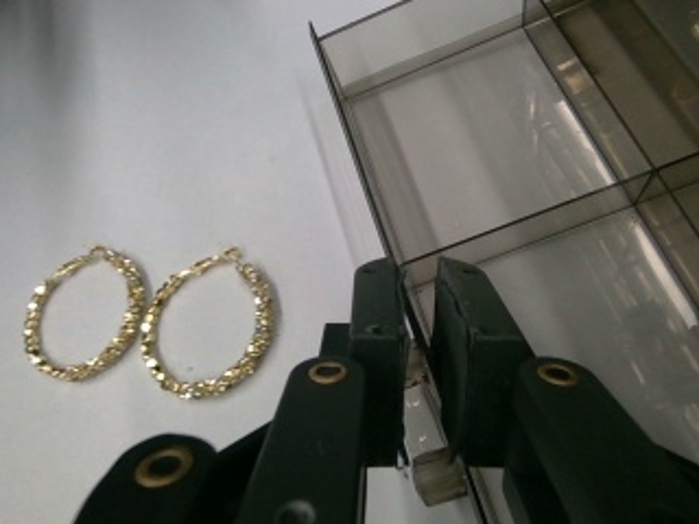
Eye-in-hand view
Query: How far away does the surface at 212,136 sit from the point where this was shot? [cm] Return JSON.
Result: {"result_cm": 17.5}
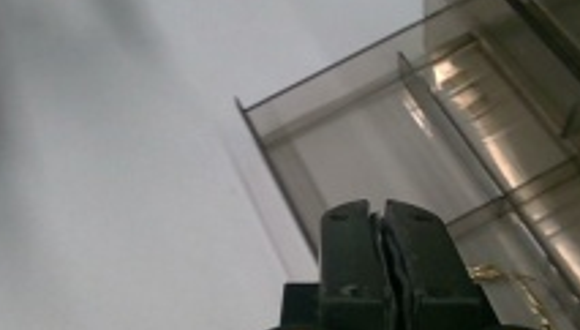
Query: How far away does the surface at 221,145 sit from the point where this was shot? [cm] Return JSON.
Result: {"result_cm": 25.3}
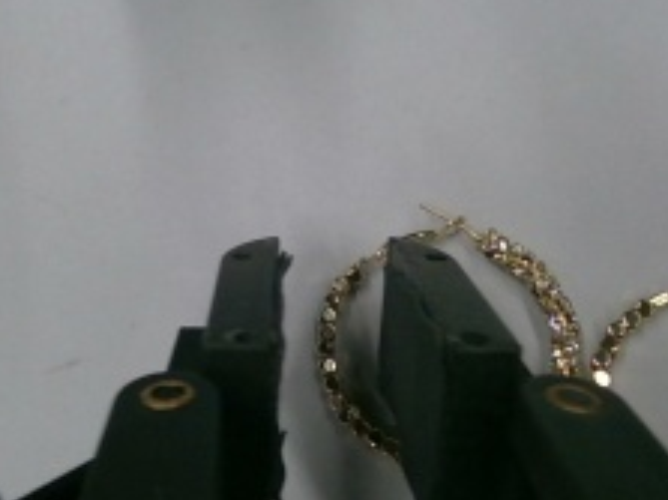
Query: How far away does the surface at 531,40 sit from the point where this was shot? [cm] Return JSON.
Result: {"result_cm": 13.4}
